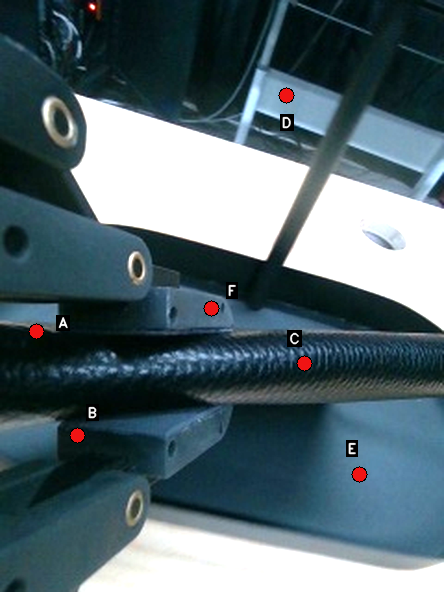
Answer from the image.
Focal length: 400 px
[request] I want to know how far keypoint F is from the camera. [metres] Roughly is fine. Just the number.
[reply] 0.10
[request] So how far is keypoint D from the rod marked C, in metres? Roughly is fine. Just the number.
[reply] 1.53
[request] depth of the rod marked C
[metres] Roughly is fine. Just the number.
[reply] 0.11
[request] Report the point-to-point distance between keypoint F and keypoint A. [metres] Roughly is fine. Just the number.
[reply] 0.04
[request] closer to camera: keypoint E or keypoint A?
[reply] keypoint A
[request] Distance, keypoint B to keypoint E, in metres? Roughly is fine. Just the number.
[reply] 0.18
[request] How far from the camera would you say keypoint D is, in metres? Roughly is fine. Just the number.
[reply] 1.45
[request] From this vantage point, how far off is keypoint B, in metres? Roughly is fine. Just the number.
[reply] 0.08
